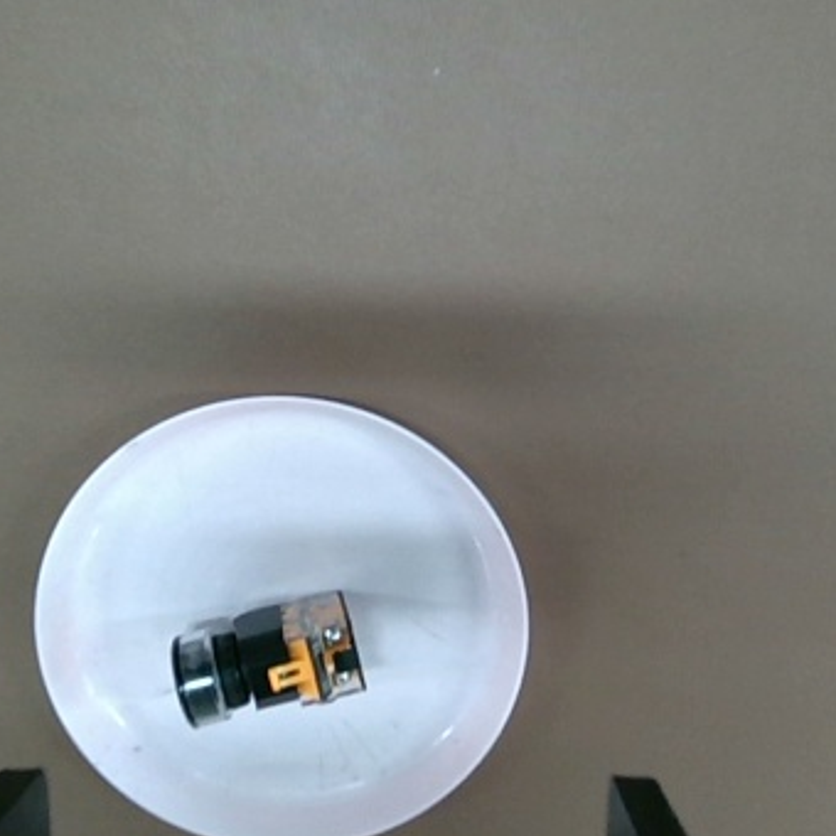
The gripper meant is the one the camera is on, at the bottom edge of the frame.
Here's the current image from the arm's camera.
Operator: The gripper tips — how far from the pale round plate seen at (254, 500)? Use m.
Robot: 0.206
